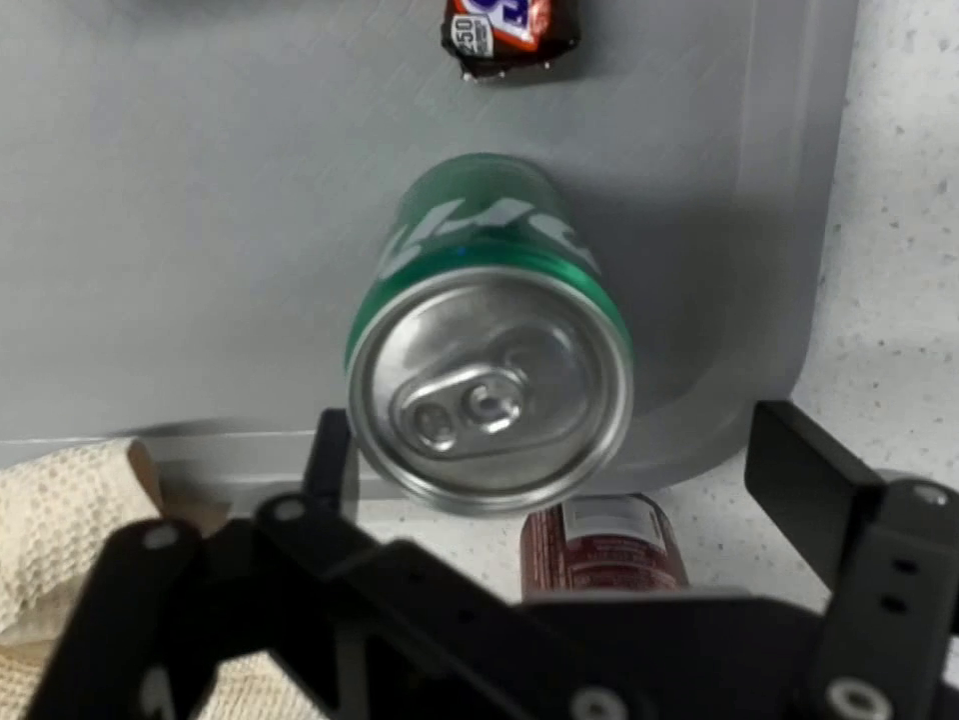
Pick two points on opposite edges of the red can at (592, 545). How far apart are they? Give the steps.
True size ≈ 5.3 cm
Opposite edges: (519, 550), (674, 541)
Size in the image = √((674 − 519)² + (550 − 541)²) = 155 px
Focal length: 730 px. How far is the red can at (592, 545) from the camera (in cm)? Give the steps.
Distance = focal length × true size ÷ size in the image = 730 × 5.3 ÷ 155 = 25.0 cm
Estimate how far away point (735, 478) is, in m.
0.26
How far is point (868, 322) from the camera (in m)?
0.23
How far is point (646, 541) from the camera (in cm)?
24.0
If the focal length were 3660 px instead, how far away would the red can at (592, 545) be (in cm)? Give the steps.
Distance = focal length × true size ÷ size in the image = 3660 × 5.3 ÷ 155 = 125.1 cm
